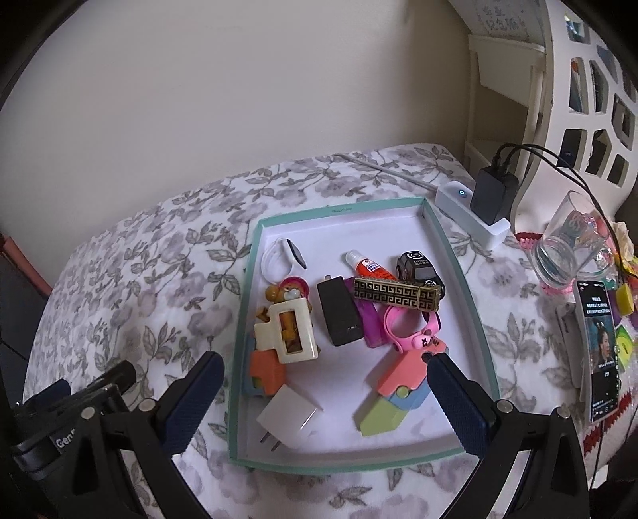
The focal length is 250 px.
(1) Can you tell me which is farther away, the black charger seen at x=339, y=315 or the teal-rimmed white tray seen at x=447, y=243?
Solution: teal-rimmed white tray
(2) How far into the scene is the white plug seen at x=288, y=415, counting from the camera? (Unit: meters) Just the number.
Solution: 0.17
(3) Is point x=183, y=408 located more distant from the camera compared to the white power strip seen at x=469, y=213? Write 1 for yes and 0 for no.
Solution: 0
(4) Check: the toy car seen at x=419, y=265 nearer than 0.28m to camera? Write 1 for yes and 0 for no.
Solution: 1
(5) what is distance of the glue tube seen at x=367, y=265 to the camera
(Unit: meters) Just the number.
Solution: 0.25
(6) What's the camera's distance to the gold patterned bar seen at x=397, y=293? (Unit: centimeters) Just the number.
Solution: 20
